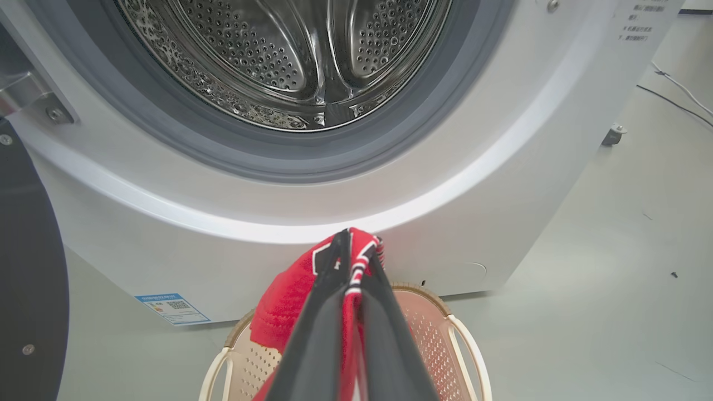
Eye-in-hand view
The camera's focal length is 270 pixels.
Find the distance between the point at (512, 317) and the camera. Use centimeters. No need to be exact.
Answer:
roughly 54 centimeters
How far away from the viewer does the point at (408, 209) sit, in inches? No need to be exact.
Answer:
roughly 12 inches
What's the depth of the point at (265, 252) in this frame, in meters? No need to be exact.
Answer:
roughly 0.32 meters
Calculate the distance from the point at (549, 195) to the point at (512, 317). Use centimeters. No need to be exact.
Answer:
roughly 34 centimeters
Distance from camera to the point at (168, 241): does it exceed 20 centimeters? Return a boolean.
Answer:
true
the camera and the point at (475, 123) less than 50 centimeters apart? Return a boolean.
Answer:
true
